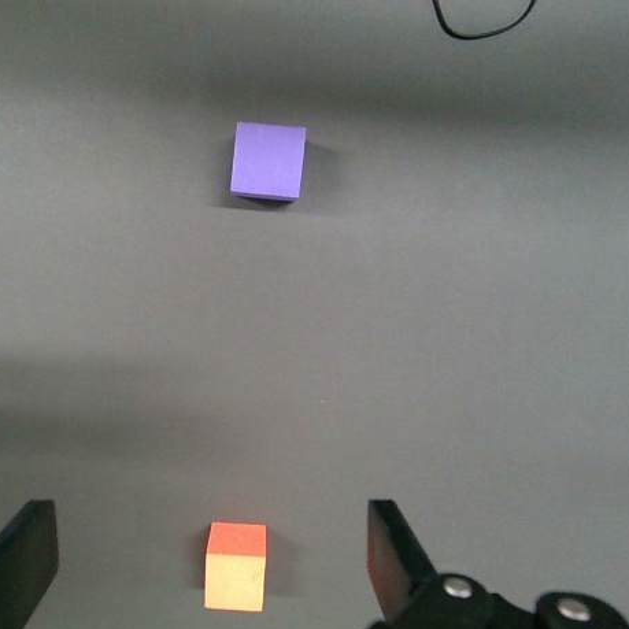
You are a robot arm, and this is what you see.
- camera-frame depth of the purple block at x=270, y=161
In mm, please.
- Somewhere near 463 millimeters.
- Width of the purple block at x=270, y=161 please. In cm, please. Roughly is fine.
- Just about 6 centimeters.
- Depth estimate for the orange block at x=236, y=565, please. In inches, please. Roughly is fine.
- It's roughly 21 inches from the lens.
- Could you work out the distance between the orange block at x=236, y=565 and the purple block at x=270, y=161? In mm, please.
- Just about 391 millimeters.
